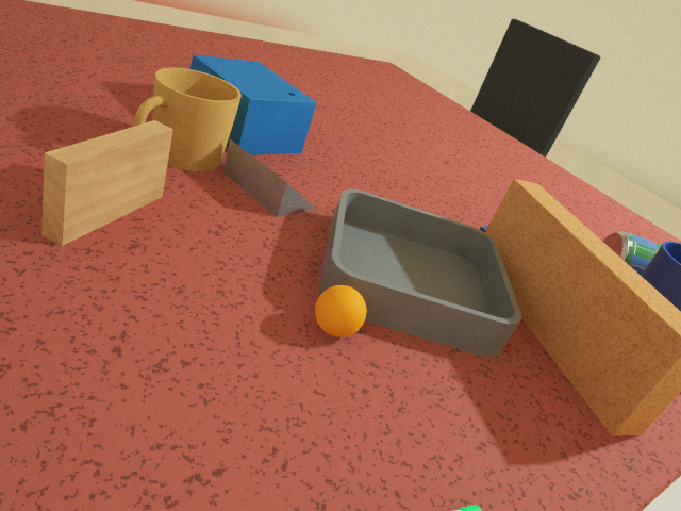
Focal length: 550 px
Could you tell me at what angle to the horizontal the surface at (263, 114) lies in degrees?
90°

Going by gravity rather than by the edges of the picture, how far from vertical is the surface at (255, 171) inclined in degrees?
0°

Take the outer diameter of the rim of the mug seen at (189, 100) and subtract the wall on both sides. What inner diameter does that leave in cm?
8 cm

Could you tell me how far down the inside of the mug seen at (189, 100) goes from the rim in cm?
8 cm

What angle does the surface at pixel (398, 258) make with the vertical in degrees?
90°

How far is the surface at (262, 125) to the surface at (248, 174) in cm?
10 cm

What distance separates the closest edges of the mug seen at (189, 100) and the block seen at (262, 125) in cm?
2 cm

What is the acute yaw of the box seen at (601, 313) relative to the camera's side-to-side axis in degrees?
74°

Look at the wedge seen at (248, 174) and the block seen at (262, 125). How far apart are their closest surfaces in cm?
3 cm

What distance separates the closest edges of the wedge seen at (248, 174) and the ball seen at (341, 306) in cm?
15 cm

